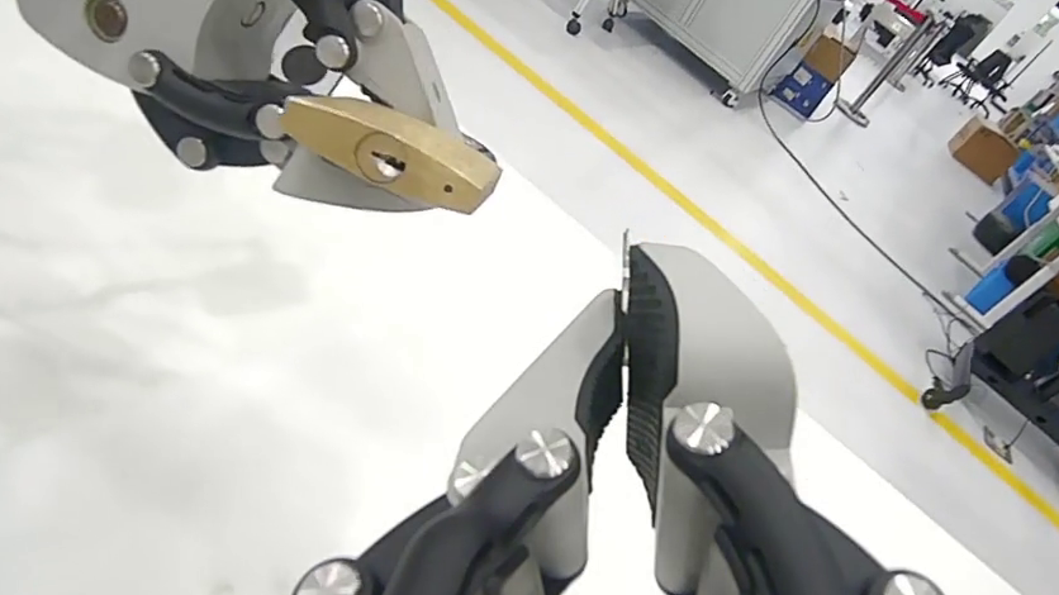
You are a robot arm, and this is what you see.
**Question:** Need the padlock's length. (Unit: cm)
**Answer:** 5.4 cm.

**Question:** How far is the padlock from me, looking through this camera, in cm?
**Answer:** 13.9 cm.

